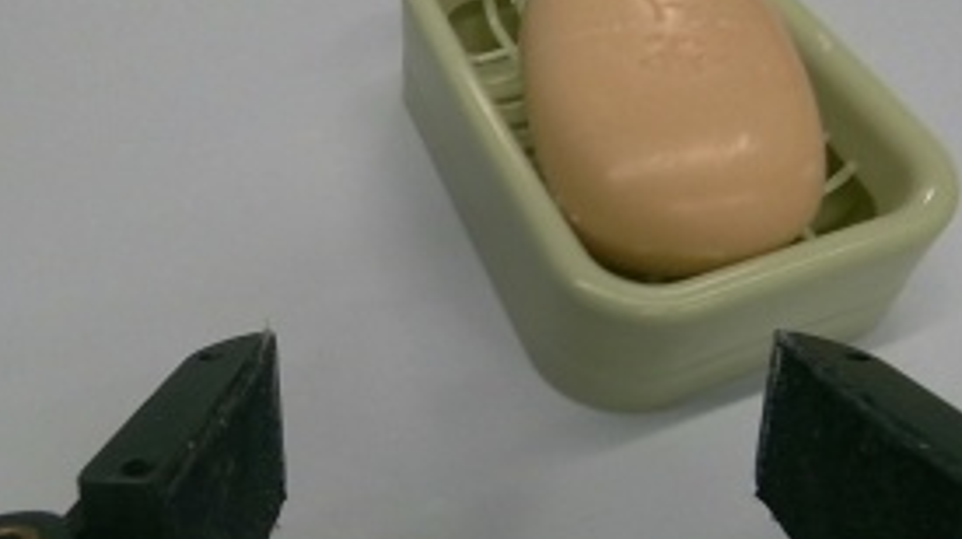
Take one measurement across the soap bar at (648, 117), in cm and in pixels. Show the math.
True span ≈ 5.9 cm
Opposite edges: (546, 183), (785, 31)
Span in pixels = √((785 - 546)² + (183 - 31)²) = 283 px
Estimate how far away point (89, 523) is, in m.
0.07
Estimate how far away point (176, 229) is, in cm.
18.5
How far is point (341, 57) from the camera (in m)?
0.22
